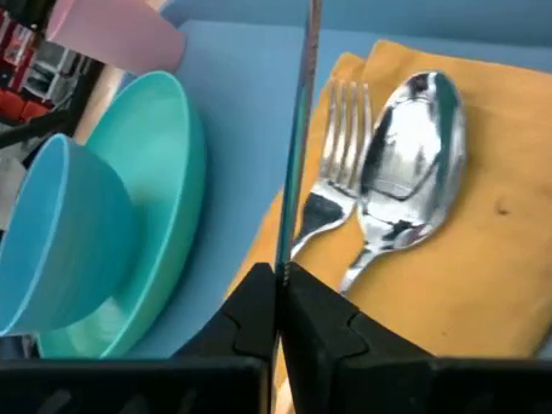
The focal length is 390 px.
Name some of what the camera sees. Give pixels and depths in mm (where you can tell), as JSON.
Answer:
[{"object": "fork", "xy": [337, 148], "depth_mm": 170}, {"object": "knife", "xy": [299, 148]}, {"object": "thin blade", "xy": [303, 111]}, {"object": "spoon", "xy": [408, 148], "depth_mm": 139}]

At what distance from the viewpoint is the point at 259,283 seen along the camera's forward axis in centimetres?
8.9

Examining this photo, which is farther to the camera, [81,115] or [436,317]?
[81,115]

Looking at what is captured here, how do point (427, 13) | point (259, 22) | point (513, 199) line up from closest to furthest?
point (513, 199), point (427, 13), point (259, 22)

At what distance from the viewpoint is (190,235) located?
9.38 inches

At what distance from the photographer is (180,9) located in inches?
15.05

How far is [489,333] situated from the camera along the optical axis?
0.376ft

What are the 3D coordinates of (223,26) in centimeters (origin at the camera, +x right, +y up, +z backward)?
(-4.5, 15.3, -32.8)

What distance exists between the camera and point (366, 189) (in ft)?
0.48

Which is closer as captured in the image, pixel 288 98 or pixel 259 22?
pixel 288 98

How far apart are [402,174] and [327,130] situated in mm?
51

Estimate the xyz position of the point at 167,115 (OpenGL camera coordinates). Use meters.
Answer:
(-0.092, 0.077, -0.324)

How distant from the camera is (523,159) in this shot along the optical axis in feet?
0.39

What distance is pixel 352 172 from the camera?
0.530ft

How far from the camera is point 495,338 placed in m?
0.11

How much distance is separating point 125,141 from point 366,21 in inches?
10.03

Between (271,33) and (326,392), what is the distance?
0.26 metres

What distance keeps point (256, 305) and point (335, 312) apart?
0.050 ft
